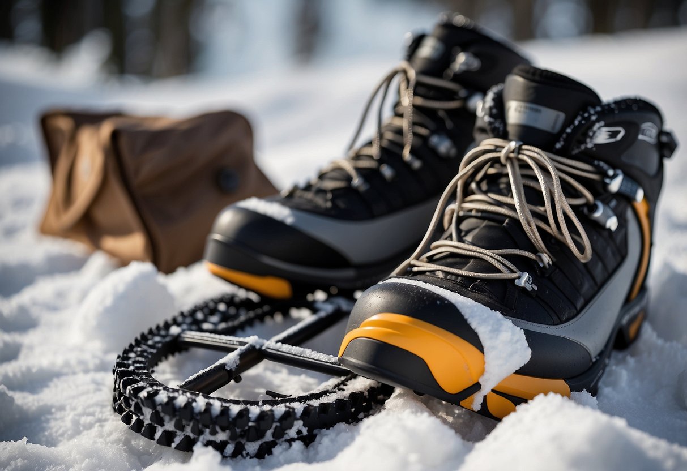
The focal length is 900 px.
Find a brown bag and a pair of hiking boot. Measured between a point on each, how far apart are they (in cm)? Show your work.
Brown bag: at (148, 181), depth ~ 99.3 cm
Pair of hiking boot: at (483, 230), depth ~ 64.8 cm
Difference across the image ~ 32.3 cm
Depth difference = 99.3 - 64.8 = 34.5 cm
Straight-line distance = sqrt(difference across the image**2 + depth difference**2) = sqrt(32.3**2 + 34.5**2) = 47.3 cm
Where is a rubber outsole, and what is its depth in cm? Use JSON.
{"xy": [429, 380], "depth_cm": 57.1}
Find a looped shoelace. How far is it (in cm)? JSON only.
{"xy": [509, 206], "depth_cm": 65.7}
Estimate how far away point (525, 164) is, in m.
0.67
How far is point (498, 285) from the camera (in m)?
0.61
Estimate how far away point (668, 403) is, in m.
0.64
